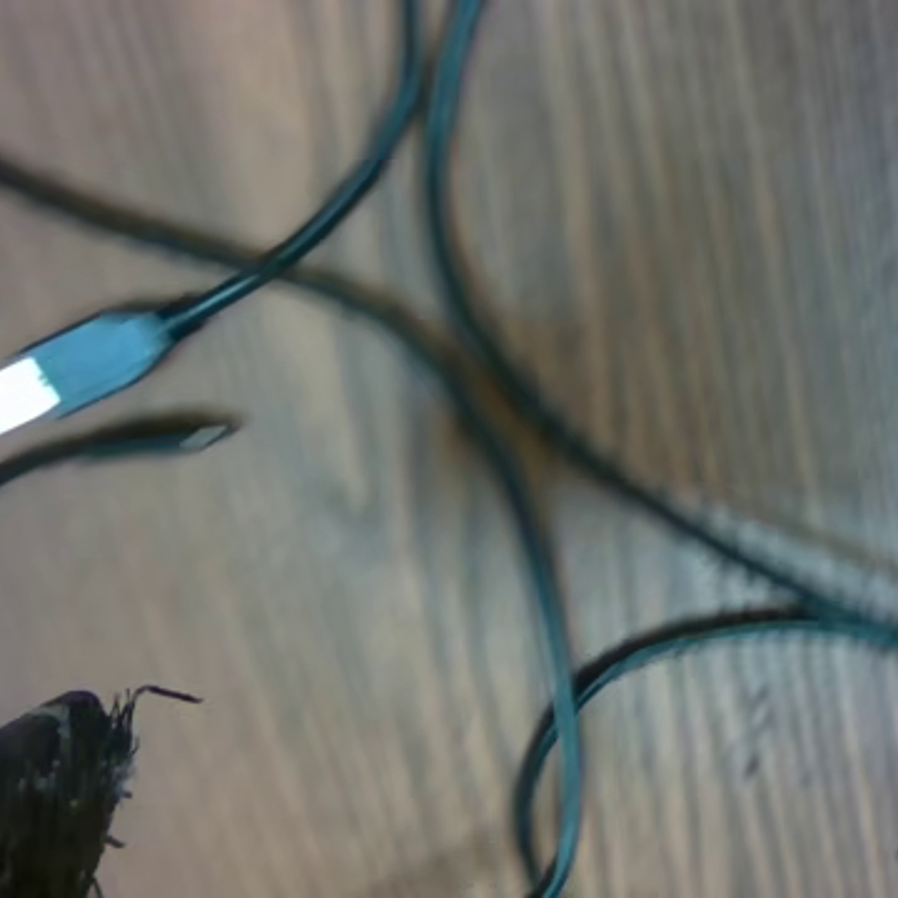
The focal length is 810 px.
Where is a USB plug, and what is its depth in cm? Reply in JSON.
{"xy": [103, 352], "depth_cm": 17.8}
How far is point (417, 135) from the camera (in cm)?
15.9
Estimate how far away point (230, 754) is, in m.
0.204
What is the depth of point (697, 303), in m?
0.159
